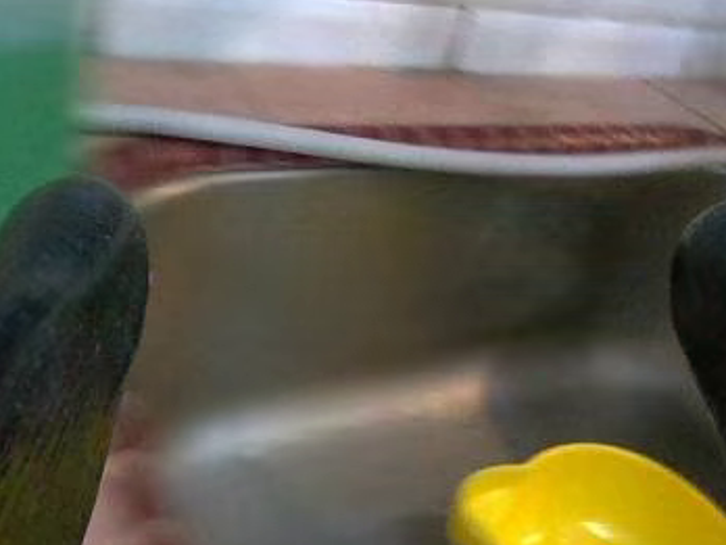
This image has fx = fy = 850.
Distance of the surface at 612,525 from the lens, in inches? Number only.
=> 15.6
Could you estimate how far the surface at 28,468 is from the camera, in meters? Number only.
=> 0.068
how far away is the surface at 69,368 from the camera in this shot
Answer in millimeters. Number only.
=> 76
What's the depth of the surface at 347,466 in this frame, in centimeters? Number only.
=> 40.9
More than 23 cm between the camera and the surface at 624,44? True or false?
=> True.
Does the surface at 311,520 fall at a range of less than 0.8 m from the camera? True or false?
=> True.
